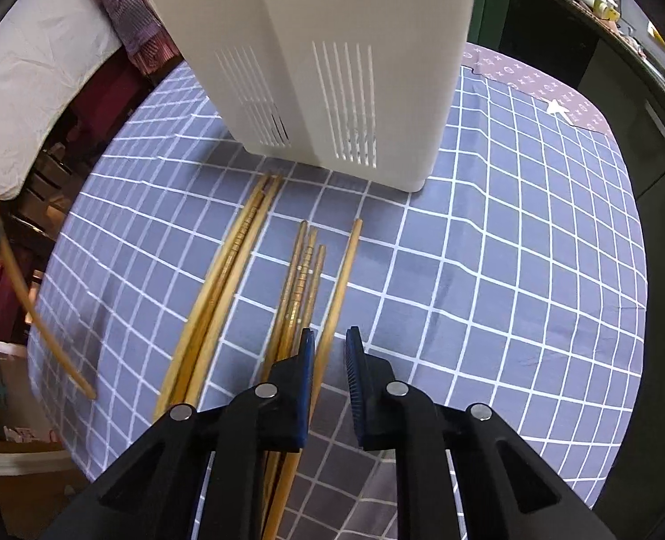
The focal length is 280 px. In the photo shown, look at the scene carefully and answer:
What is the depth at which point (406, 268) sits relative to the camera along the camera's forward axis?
0.478 feet

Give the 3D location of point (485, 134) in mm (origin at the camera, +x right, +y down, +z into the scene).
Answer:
(118, -104, 168)

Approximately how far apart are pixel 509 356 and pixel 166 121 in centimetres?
36.0

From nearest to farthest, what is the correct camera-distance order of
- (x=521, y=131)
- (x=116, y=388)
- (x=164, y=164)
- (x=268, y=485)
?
(x=268, y=485), (x=116, y=388), (x=521, y=131), (x=164, y=164)

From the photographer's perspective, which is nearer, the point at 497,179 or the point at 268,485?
the point at 268,485

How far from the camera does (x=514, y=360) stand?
0.400 feet

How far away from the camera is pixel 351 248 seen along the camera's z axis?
15.3 cm

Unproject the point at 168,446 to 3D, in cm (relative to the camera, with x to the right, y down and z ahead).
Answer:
(-4.3, 4.6, 5.1)

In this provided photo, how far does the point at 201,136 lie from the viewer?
204 mm

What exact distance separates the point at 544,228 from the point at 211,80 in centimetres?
22.3

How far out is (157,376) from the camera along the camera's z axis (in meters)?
0.144

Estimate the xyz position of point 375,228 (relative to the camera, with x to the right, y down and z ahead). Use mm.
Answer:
(25, -24, 155)

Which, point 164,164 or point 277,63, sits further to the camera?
point 164,164

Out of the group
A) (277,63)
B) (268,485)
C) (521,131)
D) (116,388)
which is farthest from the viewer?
(521,131)

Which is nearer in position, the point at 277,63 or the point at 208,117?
the point at 277,63

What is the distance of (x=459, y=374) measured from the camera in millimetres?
125

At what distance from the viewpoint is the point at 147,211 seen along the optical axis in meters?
0.186

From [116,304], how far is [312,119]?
0.193m

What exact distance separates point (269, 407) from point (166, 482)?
0.040 metres

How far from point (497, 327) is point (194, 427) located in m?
0.147

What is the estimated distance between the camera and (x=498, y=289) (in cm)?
13.5

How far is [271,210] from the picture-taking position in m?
0.167
